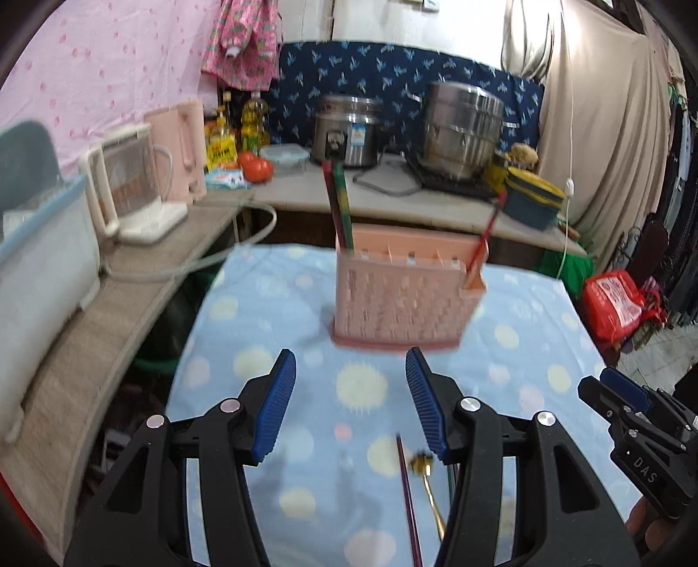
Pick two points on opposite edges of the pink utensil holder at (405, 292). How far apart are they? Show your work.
True size ≈ 15.5 cm
Opposite edges: (406, 349), (415, 229)
Apparent size = √((415 - 406)² + (349 - 229)²) = 120 px
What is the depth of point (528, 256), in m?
0.812
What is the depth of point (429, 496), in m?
0.200
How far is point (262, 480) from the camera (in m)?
0.204
